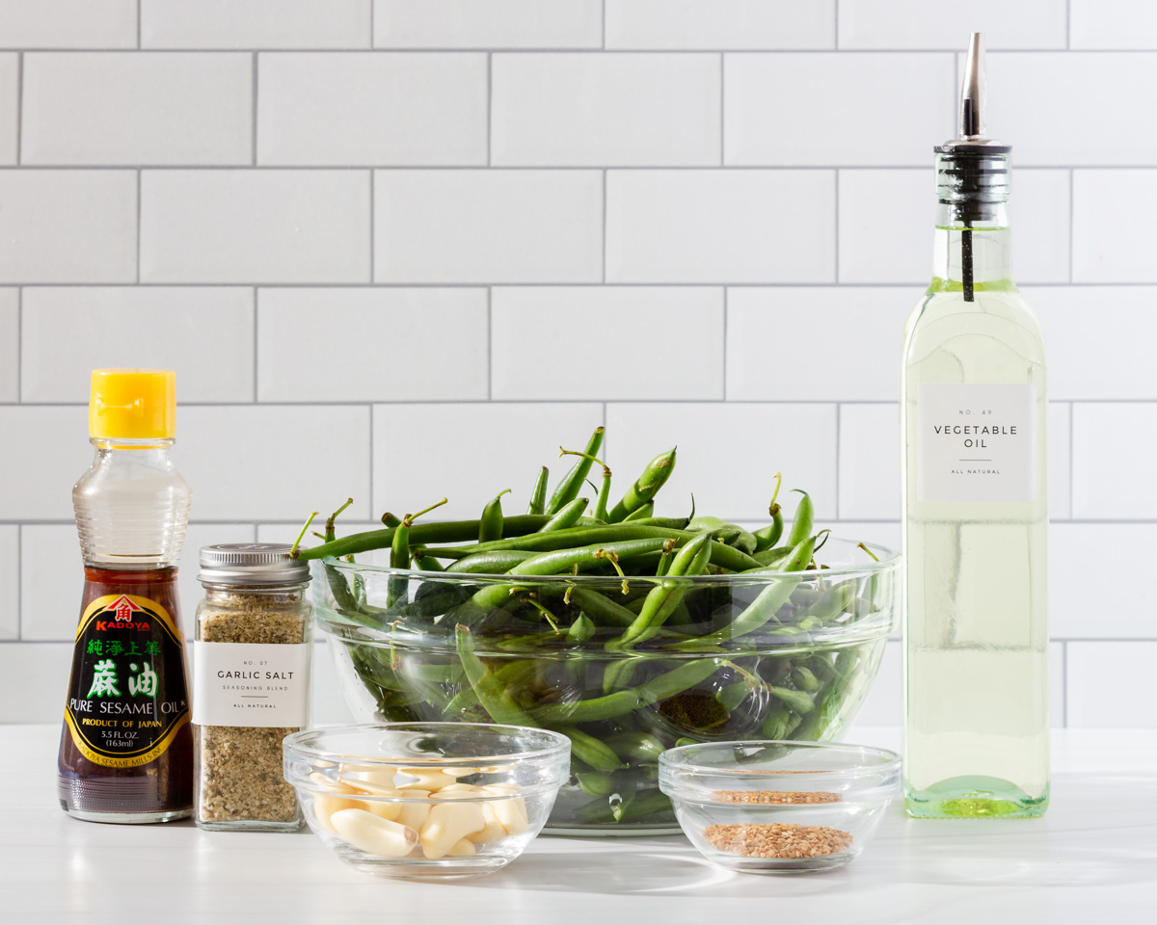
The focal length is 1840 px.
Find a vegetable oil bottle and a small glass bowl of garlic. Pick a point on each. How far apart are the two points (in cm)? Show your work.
Vegetable oil bottle: pixel (978, 502), depth ≈ 73.1 cm
Small glass bowl of garlic: pixel (427, 792), depth ≈ 67.1 cm
Gap across the image ≈ 23.8 cm
Depth gap = 73.1 - 67.1 = 6.0 cm
Straight-line distance = √(gap across the image² + depth gap²) = √(23.8² + 6.0²) = 24.5 cm
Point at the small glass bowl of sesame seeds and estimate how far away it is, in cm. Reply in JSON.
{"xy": [779, 802], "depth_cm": 68.1}
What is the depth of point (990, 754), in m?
0.74
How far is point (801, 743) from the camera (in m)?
0.72
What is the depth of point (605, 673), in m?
0.71
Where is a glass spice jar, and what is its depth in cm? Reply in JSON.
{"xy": [250, 683], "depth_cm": 72.8}
